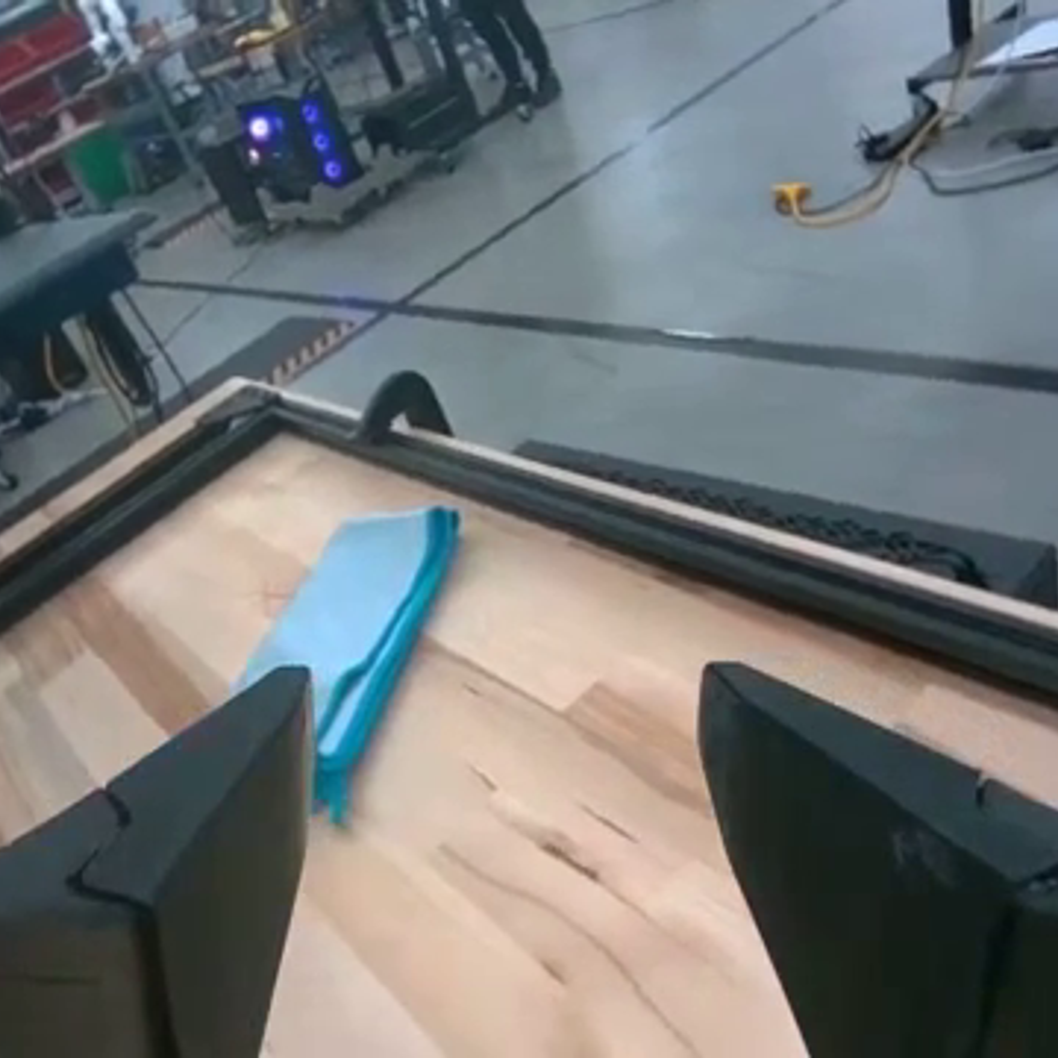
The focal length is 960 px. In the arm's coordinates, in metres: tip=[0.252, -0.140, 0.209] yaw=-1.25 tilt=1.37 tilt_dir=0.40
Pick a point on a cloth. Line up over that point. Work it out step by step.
Cloth: at (342, 633)
Going straight down, the gripper lands: below the image
Gap right in the image ≈ -0.133 m
Gap up in the image ≈ 0.323 m
Image right, in the arm's axes = (cos(yaw), sin(yaw)) = (cos(-1.25), sin(-1.25)) = (0.315, -0.949)
Image up, in the arm's axes = (-sin(yaw), cos(yaw)) = (0.949, 0.315)
Move = gap right × image right + gap up × image up = -0.133 × (0.315, -0.949) + 0.323 × (0.949, 0.315) = (0.265, 0.228) m
Goal = tip + move = (0.252, -0.140) + (0.265, 0.228) = (0.517, 0.088) m
Distance to move = √(0.265² + 0.228²) = 0.350 m
Lined up before moving (within 0.02 m)? 0.350 ≥ 0.02, so no
